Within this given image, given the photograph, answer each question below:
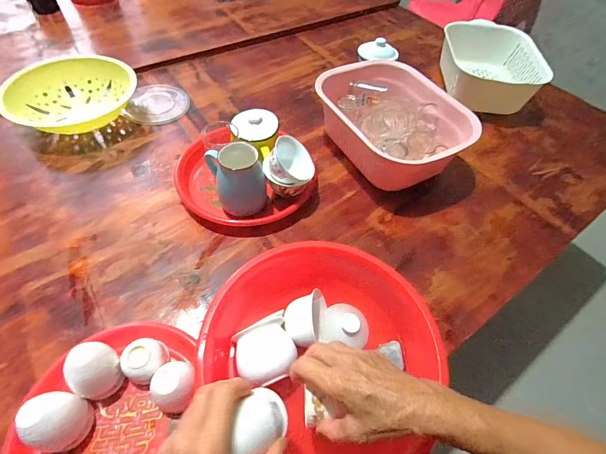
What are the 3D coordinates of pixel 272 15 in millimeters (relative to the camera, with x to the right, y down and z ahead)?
(-95, -664, 1040)

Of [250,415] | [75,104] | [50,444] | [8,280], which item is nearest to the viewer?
[250,415]

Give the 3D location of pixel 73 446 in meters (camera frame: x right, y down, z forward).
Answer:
(-0.257, 0.246, 0.371)

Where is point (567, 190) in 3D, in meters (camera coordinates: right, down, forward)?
(0.541, -0.075, 0.676)

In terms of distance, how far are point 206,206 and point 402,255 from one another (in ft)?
1.15

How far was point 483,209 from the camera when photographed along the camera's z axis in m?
0.62

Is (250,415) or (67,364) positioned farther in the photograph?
(67,364)

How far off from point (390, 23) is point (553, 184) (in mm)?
704

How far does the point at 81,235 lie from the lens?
551 mm

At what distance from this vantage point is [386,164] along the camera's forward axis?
0.58 meters

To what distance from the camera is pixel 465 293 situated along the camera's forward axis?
0.53 m

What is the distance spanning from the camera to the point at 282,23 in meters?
1.02

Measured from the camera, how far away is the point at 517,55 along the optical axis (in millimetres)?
852

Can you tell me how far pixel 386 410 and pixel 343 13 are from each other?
117.6 cm

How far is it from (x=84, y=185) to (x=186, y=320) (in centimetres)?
34.3

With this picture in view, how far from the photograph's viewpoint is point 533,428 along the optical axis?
26.8 cm

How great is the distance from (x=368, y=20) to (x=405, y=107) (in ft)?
1.89

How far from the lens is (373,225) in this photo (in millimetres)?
589

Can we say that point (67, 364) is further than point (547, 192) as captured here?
No

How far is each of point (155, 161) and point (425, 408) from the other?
61.6 centimetres

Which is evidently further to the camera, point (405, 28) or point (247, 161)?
point (405, 28)

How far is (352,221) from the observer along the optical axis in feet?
1.94

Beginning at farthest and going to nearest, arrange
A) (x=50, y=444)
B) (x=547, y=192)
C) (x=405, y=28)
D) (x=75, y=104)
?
(x=405, y=28), (x=75, y=104), (x=547, y=192), (x=50, y=444)
